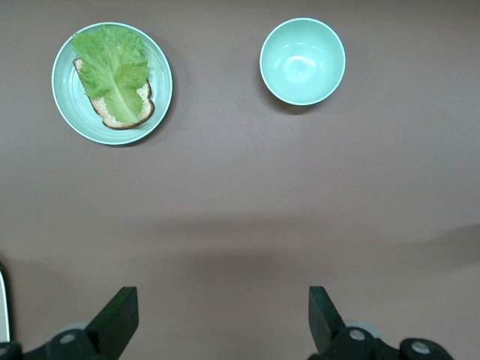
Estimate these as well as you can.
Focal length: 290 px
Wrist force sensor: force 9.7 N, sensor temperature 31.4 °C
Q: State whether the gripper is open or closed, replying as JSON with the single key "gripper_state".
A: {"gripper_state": "open"}
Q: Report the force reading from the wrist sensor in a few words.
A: 9.7 N
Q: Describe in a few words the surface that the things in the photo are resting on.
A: A plain, smooth grey-brown surface
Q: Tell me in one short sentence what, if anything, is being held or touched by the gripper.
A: The gripper isn't holding or touching anything.
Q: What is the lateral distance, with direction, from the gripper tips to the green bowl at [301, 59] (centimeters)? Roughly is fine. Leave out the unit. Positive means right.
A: 11
